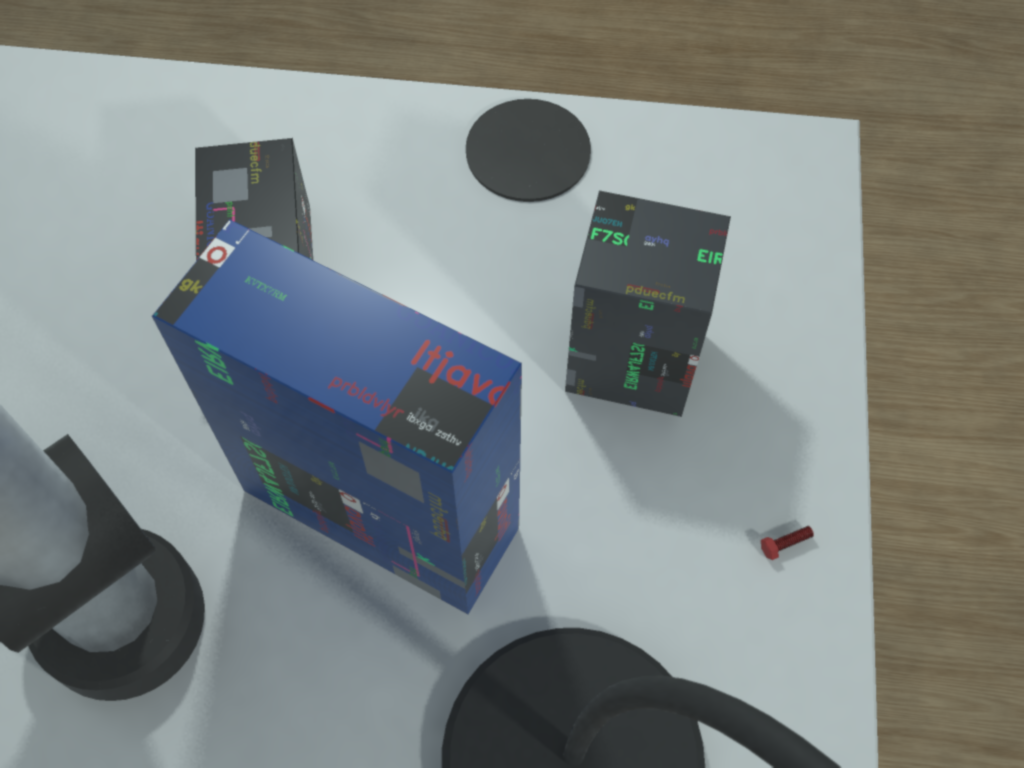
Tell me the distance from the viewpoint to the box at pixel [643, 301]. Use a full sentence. The range from the camera to the box at pixel [643, 301] is 0.652 m.
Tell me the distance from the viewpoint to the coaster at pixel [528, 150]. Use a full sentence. The range from the camera to the coaster at pixel [528, 150] is 0.856 m.
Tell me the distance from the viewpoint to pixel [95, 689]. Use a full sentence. The range from the camera to pixel [95, 689] is 0.651 m.
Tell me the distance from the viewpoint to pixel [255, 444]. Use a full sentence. The range from the camera to pixel [255, 444] is 0.636 m.
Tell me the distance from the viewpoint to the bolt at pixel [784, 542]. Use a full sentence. The range from the camera to the bolt at pixel [784, 542] is 0.713 m.
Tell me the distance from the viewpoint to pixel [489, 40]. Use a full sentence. The range from the camera to pixel [489, 40] is 1.896 m.
